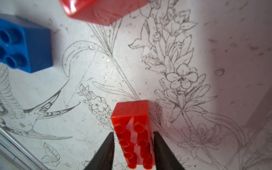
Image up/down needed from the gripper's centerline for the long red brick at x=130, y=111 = Up
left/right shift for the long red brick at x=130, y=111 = Left: 0.003 m
